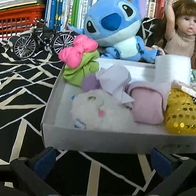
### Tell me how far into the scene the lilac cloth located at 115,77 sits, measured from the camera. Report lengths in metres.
It's 0.218 metres away.

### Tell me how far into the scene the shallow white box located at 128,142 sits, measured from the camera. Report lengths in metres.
It's 0.181 metres away.

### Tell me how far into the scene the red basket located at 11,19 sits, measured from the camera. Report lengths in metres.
It's 0.398 metres away.

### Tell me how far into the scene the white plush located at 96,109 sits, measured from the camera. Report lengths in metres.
It's 0.189 metres away.

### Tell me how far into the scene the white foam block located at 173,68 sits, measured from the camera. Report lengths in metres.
It's 0.266 metres away.

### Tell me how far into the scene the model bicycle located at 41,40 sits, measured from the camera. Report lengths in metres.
It's 0.421 metres away.

